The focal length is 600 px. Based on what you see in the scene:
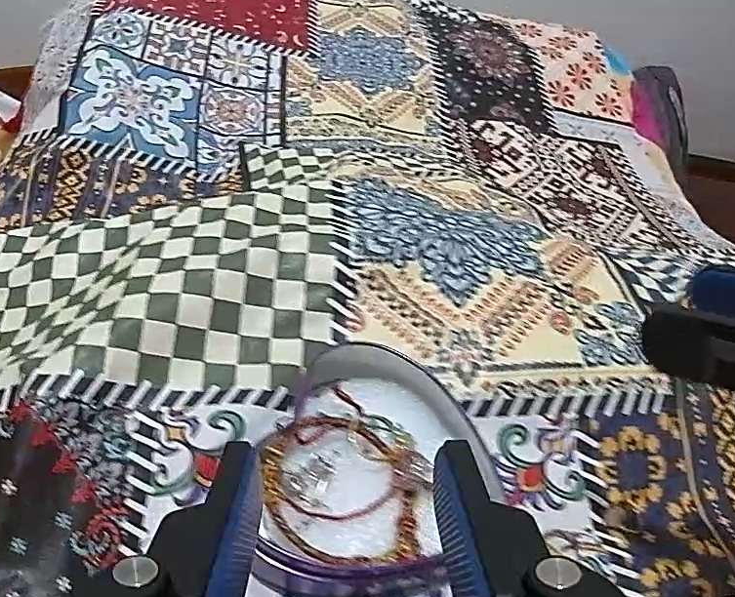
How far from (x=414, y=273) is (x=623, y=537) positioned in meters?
0.166

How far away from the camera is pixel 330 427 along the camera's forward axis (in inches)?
8.91

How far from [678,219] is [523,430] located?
42.4cm

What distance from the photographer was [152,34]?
538mm

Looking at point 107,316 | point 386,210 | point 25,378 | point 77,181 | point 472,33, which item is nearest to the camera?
point 25,378

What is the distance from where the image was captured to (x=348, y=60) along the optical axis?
63.3cm

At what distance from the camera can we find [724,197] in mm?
1779

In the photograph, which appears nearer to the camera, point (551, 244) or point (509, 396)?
point (509, 396)

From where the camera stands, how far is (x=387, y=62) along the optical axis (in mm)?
639

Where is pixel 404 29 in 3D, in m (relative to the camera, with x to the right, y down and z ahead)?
(0.046, -0.326, 0.677)

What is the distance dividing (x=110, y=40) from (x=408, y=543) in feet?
1.719

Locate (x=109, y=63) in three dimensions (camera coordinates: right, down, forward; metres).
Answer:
(-0.236, -0.218, 0.487)

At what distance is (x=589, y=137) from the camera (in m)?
0.666

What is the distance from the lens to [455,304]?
29.7 cm

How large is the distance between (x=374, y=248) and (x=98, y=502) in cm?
17.8

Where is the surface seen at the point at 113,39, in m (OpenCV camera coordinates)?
(-0.244, -0.252, 0.506)

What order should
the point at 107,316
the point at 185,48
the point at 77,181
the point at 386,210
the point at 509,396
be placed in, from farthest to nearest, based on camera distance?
1. the point at 185,48
2. the point at 77,181
3. the point at 386,210
4. the point at 509,396
5. the point at 107,316

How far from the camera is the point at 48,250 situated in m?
0.307

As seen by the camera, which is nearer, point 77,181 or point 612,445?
point 612,445

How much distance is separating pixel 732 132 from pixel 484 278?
6.431 feet

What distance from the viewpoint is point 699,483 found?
26.8 centimetres

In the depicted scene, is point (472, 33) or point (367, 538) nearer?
point (367, 538)

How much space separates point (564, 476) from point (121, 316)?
0.212 meters
